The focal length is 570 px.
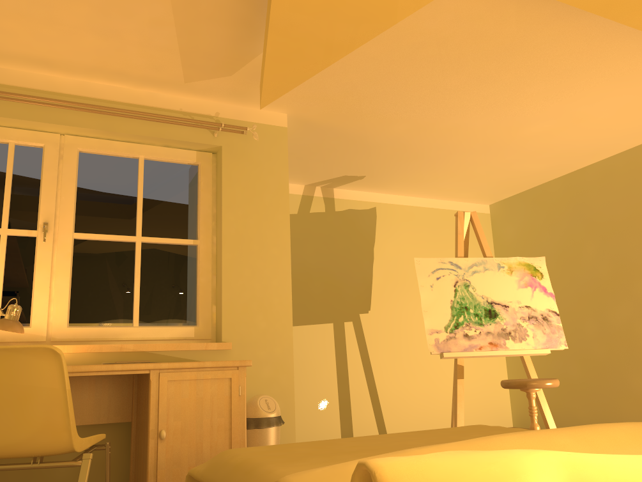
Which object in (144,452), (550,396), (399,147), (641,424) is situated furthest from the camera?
(550,396)

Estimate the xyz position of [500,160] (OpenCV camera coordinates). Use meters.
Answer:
(1.59, -0.71, 5.02)

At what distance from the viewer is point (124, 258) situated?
3.42m

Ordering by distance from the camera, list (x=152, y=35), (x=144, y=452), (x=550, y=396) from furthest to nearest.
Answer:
(x=550, y=396)
(x=152, y=35)
(x=144, y=452)

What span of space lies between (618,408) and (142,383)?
399 centimetres

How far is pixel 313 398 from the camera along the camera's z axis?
5.04m

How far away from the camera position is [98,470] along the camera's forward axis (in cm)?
299

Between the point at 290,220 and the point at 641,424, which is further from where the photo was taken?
the point at 290,220

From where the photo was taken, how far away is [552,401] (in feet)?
17.9

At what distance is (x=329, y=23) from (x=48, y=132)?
6.22 feet

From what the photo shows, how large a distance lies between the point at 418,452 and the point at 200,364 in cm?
161

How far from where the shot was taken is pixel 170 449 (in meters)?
2.52

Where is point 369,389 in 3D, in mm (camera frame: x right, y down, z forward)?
(454, 1388, 5294)

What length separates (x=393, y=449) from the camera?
166cm

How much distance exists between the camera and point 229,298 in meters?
3.48

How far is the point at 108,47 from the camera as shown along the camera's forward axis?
3063 mm

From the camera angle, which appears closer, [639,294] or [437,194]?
[639,294]

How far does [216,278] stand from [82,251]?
2.65 ft

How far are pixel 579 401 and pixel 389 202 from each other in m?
2.58

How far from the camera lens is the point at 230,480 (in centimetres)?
154

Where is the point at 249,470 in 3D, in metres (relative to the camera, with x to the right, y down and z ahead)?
(-0.19, 0.60, 1.49)

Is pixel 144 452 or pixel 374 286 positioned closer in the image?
pixel 144 452

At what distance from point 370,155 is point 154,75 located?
1.99m
